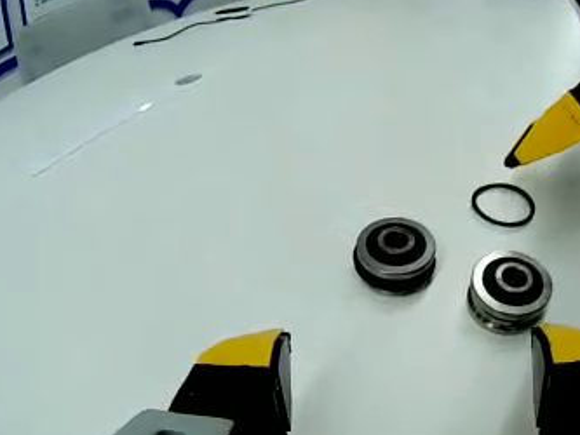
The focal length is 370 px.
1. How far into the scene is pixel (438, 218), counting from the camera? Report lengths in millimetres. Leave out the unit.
219
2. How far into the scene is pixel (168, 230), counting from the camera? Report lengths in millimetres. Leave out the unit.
253
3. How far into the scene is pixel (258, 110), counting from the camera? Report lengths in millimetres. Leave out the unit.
376
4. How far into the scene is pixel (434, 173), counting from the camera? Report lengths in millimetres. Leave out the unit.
254
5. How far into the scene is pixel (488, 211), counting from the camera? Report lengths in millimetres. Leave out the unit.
214
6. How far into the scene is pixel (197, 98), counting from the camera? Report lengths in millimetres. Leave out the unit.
429
